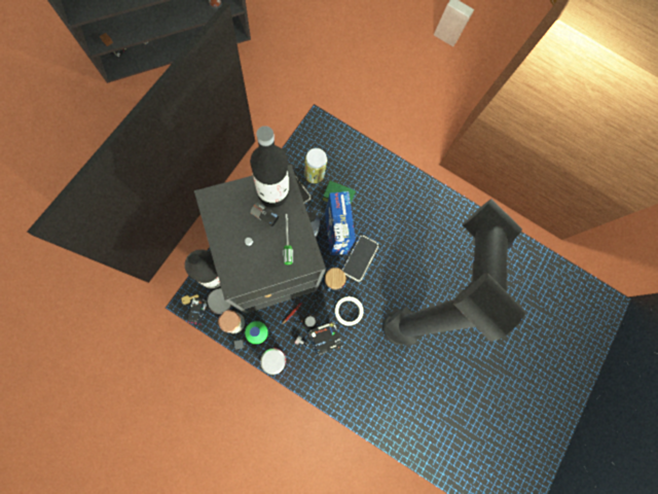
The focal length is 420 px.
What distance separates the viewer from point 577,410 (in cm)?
142.0

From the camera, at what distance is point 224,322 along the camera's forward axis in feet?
4.166

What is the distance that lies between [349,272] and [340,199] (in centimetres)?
28.5

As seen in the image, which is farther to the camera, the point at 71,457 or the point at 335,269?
the point at 71,457

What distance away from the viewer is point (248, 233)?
1002mm

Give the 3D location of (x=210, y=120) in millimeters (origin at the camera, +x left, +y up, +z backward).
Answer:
(487, 516, -1709)

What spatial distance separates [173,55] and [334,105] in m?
0.959

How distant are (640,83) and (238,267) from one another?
1.378 meters

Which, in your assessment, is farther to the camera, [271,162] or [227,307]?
[227,307]

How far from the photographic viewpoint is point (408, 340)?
1302 mm

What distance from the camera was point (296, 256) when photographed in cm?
99.9

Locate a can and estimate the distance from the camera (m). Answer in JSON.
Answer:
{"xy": [272, 361], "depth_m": 1.268}

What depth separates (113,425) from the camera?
193.9 centimetres

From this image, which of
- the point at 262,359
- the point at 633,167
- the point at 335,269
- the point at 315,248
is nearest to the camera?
the point at 315,248

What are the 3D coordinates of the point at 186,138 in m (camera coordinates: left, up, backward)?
(0.552, 0.421, -1.618)

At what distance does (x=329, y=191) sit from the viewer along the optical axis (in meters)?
1.478

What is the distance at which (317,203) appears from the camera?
150.7cm

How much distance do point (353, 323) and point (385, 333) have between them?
113 millimetres

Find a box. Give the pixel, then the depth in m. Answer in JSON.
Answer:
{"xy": [196, 311], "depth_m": 1.322}

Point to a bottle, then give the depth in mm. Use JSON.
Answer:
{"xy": [257, 332], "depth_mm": 1233}
